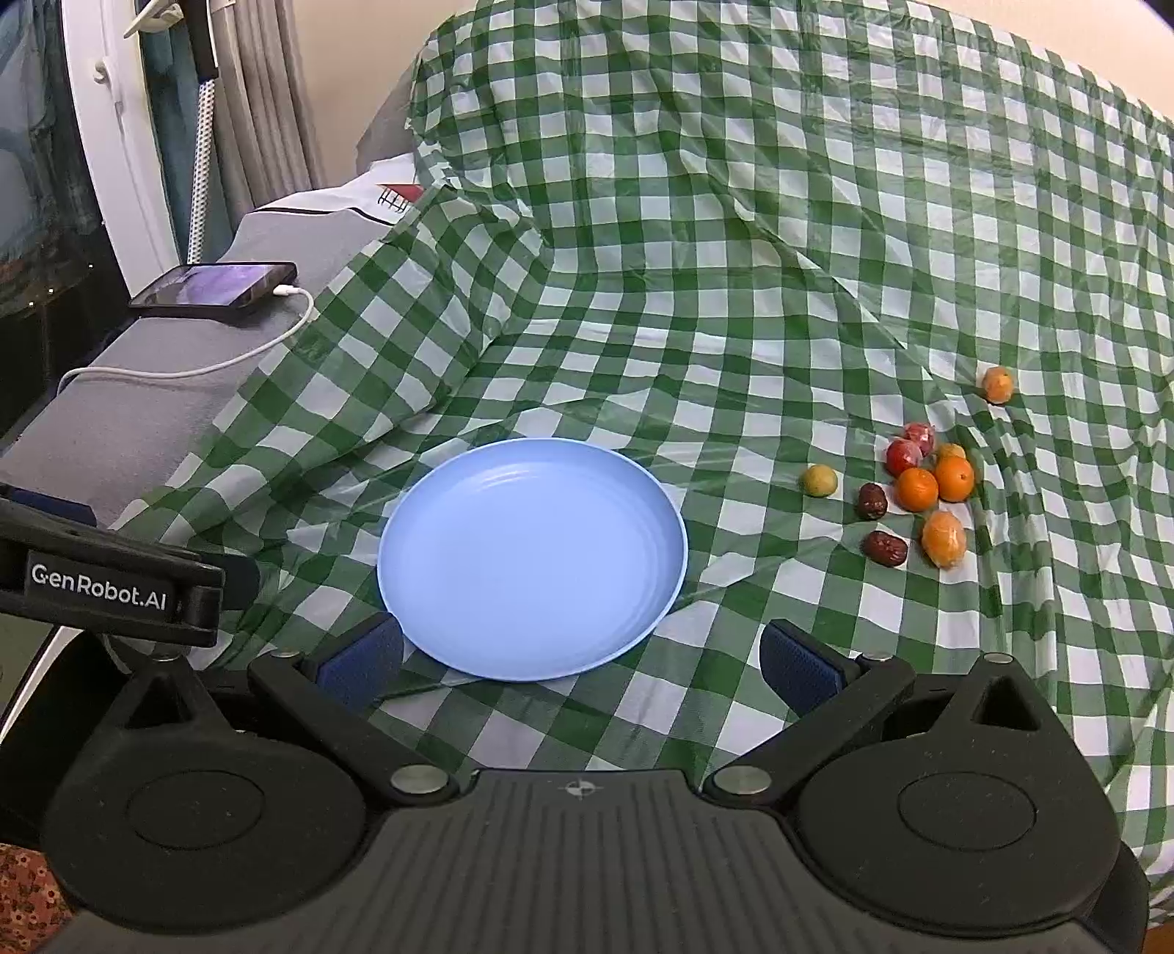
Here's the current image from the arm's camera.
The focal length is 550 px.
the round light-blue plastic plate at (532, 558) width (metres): 0.199
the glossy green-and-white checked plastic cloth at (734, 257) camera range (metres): 0.538
